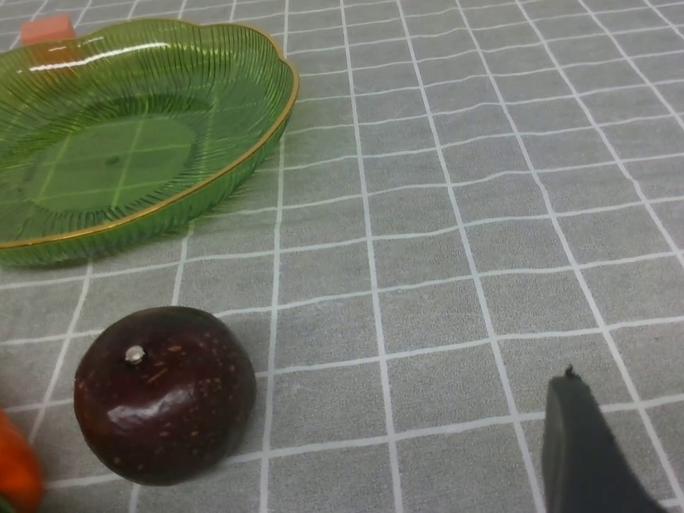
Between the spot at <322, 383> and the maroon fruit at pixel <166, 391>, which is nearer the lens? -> maroon fruit at pixel <166, 391>
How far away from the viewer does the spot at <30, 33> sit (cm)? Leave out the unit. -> 49.0
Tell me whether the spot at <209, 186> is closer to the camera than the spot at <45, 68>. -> yes
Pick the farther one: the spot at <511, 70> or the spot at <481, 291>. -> spot at <511, 70>
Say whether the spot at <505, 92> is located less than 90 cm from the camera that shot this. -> yes
